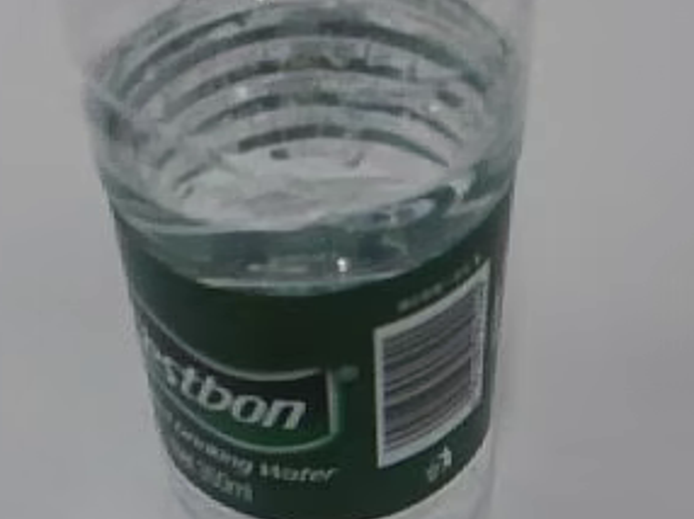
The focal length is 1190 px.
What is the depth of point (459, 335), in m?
0.17
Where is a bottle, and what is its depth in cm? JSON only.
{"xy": [304, 221], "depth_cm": 14.5}
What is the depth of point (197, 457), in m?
0.19
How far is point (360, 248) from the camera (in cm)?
14.8
